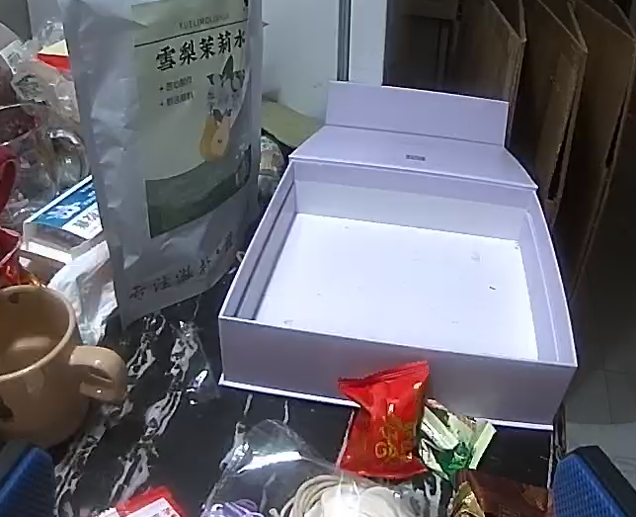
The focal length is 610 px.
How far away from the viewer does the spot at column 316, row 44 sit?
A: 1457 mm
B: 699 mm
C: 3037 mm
B: 699 mm
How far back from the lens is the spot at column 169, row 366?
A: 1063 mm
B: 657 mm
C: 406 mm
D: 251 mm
C: 406 mm
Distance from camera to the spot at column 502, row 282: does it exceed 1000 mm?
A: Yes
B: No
B: No
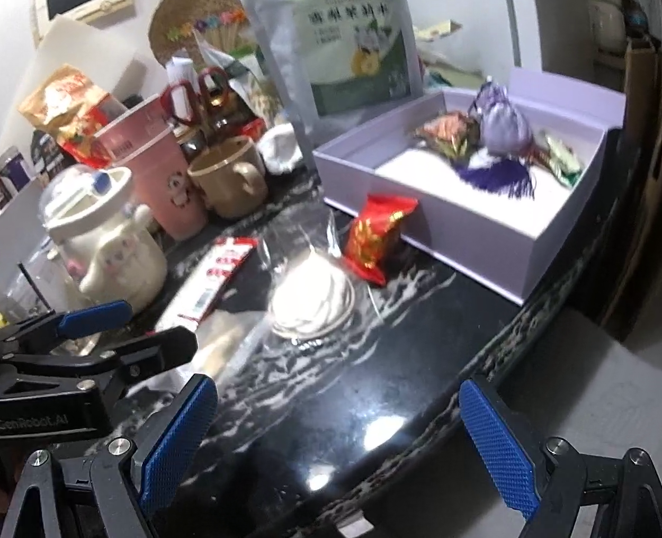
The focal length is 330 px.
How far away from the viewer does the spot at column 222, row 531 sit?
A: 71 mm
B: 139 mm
B: 139 mm
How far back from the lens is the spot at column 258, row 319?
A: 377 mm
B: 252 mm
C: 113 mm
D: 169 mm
B: 252 mm
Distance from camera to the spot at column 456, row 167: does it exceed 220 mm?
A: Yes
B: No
A: Yes
